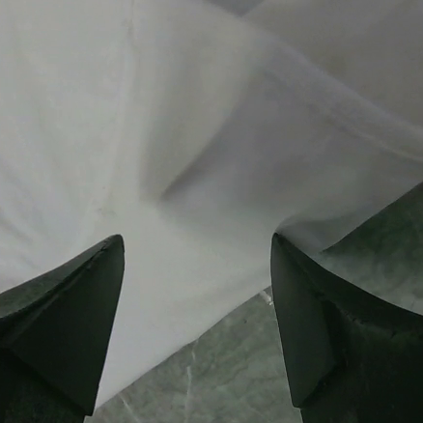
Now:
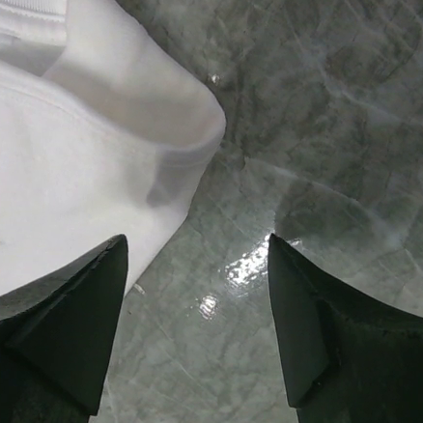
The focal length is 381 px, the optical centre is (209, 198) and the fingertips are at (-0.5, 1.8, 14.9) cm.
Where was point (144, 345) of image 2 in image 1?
[250, 356]
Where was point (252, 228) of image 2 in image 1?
out of view
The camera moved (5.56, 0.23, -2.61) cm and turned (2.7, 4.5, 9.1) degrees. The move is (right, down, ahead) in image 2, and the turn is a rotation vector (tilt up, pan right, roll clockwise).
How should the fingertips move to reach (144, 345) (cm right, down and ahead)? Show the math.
In image 1: (250, 356)
Lens distortion: small
Corrected for the turn = (250, 356) rotated by (-2.7, -4.5, -9.1) degrees = (247, 370)
Disparity in x = 247 - 144 = 103 px
Pixels from centre = 247 - 209 = 38 px
Depth = (focal length · move right - pixels from centre · move ahead) / disparity = (381 · 5.56 - 38 · (-2.61)) / 103 = (2118.36 - (-99.18)) / 103 = 2217.54 / 103 = 21.5 cm
Right of the camera = (x - centre x) · depth / focal length = (144 - 209) · 21.5 / 381 = -3.7 cm
Down from the camera = (y - centre y) · depth / focal length = (345 - 198) · 21.5 / 381 = 8.3 cm
From the fingertips = (right, down, depth) - fingertips = (-3.7, 8.3, 21.5) - (-0.5, 1.8, 14.9) = (-3.2, 6.5, 6.6) cm
Is that point where the fingertips would close? no
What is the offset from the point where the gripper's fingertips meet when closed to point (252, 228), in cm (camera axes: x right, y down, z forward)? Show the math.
In image 1: out of view, so can't triangulate
Depth by eye ≈ 15.6 cm
Right of the camera = (x - centre x) · depth / focal length = (252 - 209) · 15.6 / 381 = 1.8 cm
Down from the camera = (y - centre y) · depth / focal length = (228 - 198) · 15.6 / 381 = 1.2 cm
From the fingertips = (right, down, depth) - fingertips = (1.8, 1.2, 15.6) - (-0.5, 1.8, 14.9) = (2.3, -0.6, 0.7) cm
Is that point where the fingertips would close? maybe
